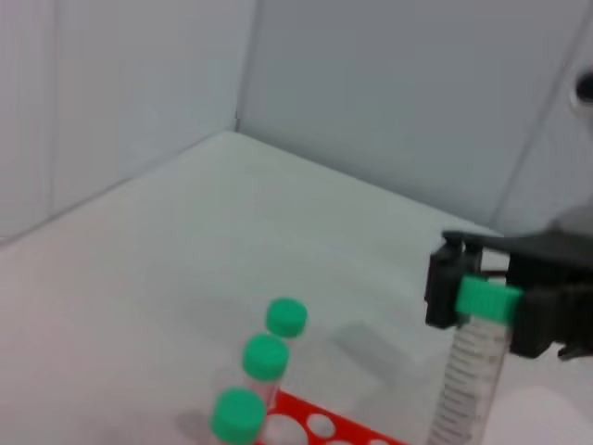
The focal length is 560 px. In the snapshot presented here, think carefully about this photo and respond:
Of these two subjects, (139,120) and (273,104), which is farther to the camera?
(273,104)

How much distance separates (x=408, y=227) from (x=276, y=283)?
245mm

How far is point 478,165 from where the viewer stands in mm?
751

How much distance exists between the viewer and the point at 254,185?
0.68m

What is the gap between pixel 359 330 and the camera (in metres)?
0.49

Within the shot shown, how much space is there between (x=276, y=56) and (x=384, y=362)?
18.56 inches

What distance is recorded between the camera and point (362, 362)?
457 mm

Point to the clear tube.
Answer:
[467, 370]

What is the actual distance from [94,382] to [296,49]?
1.759 feet

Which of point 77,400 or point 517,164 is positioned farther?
point 517,164

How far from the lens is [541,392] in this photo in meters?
0.49

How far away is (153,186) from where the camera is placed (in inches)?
23.89

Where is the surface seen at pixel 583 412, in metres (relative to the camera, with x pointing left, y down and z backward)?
(-0.248, 0.159, -0.483)

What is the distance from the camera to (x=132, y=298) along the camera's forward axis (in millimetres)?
446

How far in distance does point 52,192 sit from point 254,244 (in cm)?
19.0

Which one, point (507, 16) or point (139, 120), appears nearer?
point (139, 120)

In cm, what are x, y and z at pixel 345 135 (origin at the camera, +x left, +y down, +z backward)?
(-7.6, -12.5, -78.8)

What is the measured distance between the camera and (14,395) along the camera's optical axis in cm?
34.3
